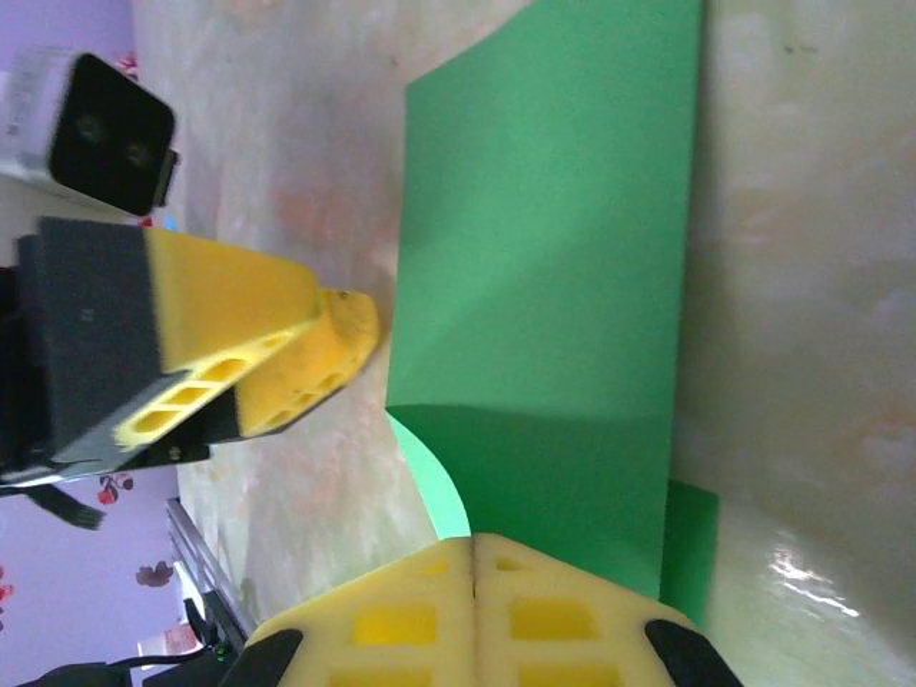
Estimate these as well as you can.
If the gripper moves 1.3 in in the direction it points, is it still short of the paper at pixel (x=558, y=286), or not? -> Yes
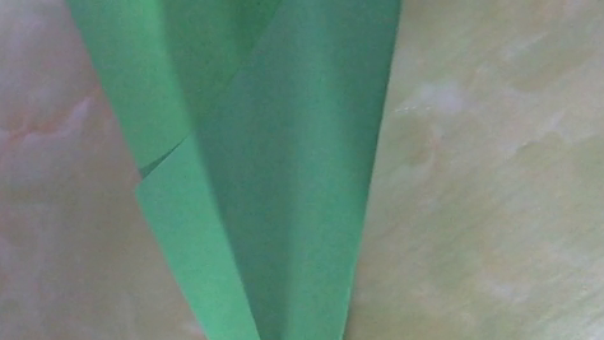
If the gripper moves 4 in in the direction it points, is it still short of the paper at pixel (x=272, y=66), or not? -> No
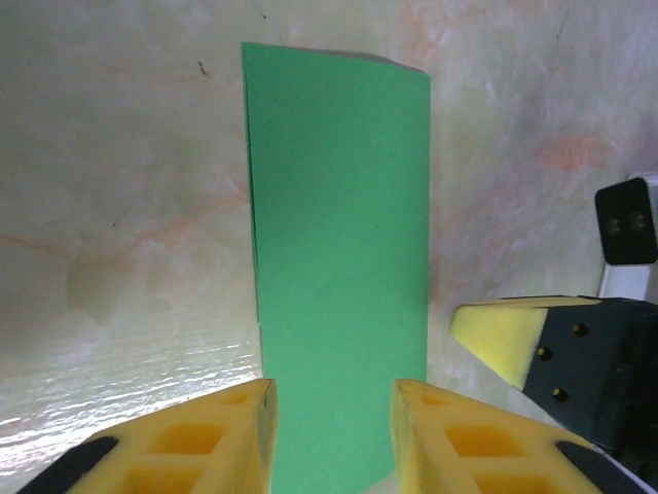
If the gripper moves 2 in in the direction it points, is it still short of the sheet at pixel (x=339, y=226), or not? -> Yes
